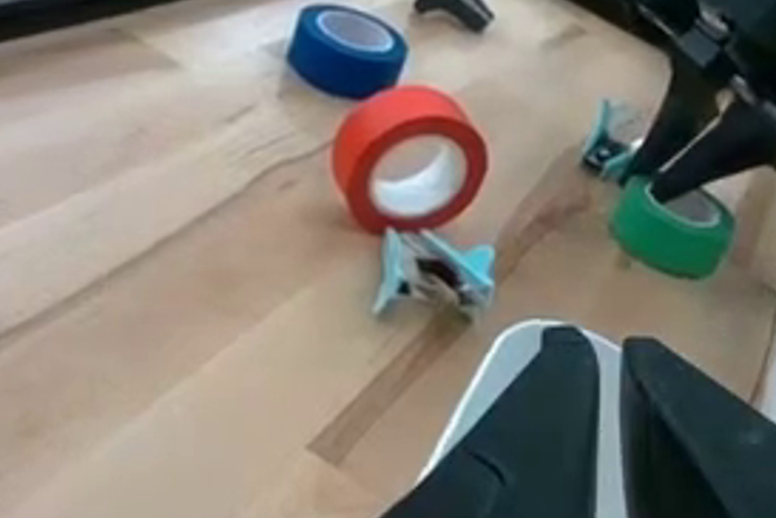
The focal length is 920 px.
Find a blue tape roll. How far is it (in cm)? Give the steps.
Position in the image: (351, 49)
Opposite edges: (295, 35), (400, 71)
Apparent size = sqrt((400 - 295)**2 + (71 - 35)**2) = 111 px
Physical size ~ 5.6 cm
Distance = focal length * physical size / apparent size = 920 * 5.6 / 111 = 46.4 cm
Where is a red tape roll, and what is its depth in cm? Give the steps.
Position in the image: (424, 189)
Opposite edges: (376, 95), (440, 222)
Apparent size = sqrt((440 - 376)**2 + (222 - 95)**2) = 142 px
Physical size ~ 6.2 cm
Distance = focal length * physical size / apparent size = 920 * 6.2 / 142 = 40.2 cm
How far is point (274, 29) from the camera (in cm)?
48.5
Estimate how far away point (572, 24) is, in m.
0.707
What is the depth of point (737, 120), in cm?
44.7
